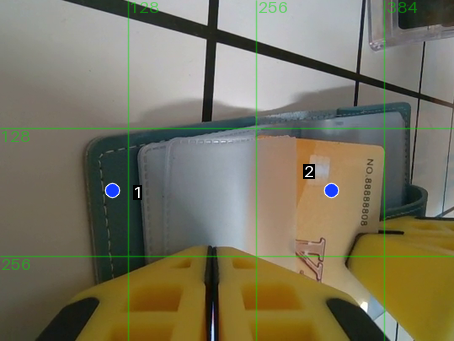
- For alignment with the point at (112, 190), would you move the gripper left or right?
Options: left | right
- left
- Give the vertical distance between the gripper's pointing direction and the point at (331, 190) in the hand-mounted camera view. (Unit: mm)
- up by 3 mm
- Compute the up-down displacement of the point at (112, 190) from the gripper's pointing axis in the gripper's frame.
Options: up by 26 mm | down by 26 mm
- up by 26 mm
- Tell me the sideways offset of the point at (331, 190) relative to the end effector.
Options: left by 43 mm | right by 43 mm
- right by 43 mm
